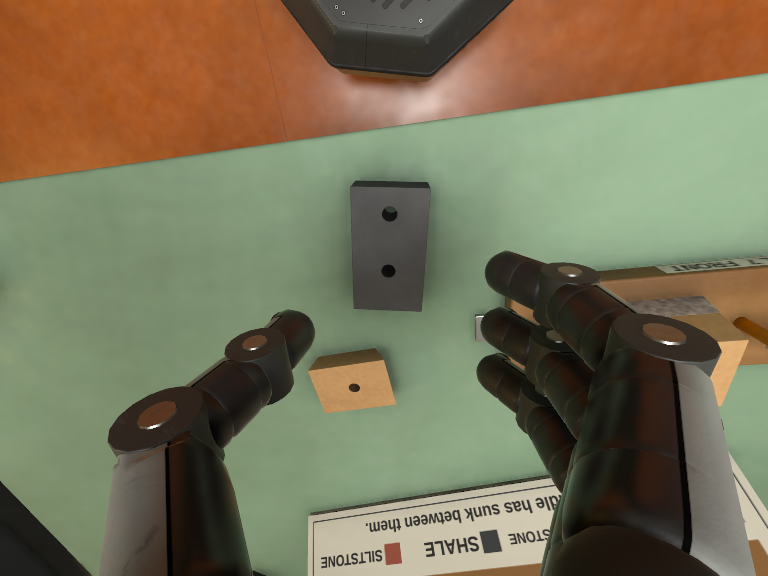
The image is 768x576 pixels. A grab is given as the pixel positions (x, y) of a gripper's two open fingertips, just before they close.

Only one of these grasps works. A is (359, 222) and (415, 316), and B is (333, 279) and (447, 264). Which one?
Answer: B

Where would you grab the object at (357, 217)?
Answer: [[340, 242], [439, 245]]

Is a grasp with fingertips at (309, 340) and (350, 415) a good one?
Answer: Yes

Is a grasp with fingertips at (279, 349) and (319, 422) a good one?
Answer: No

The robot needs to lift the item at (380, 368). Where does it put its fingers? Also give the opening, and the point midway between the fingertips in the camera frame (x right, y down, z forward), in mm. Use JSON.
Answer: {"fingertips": [[310, 388], [402, 363]], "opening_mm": 87, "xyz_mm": [-25, 76, 286]}

